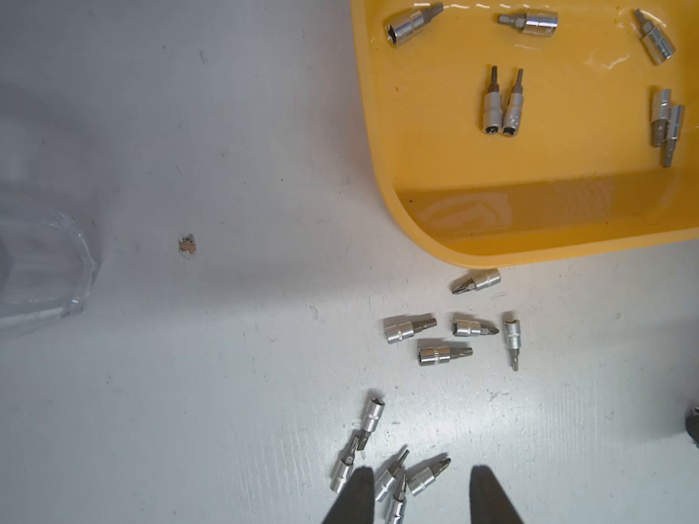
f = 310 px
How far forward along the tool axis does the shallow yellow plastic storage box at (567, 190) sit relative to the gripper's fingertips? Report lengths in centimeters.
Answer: About 16.5 centimeters.
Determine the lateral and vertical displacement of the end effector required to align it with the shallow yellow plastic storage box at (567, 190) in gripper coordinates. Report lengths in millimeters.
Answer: 124 millimeters right, 46 millimeters up.
